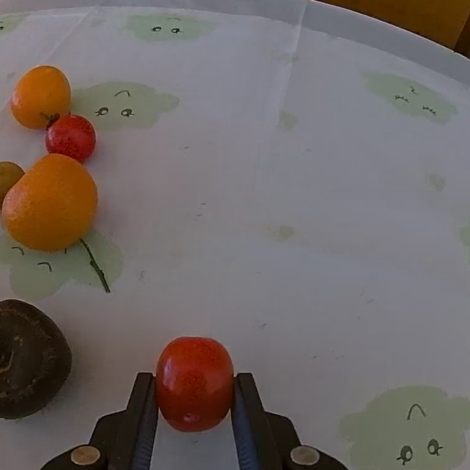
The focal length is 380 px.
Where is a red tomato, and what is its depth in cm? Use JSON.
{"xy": [196, 374], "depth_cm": 11.0}
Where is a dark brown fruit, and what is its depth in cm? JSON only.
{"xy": [13, 360], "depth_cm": 11.7}
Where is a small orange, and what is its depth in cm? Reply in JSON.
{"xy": [40, 98], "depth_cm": 16.7}
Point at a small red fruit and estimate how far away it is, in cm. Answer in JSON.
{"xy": [71, 137], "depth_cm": 16.2}
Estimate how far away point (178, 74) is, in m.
0.201
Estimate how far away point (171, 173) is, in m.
0.172
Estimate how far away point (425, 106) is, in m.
0.193
